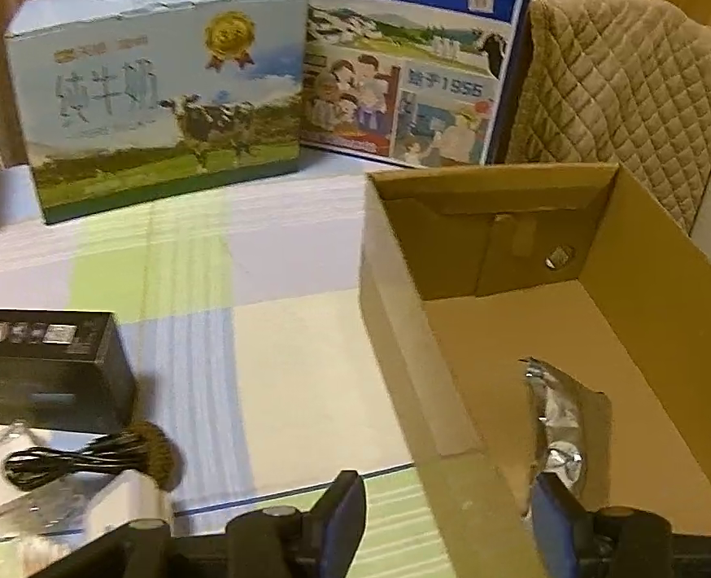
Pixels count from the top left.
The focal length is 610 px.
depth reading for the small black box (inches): 14
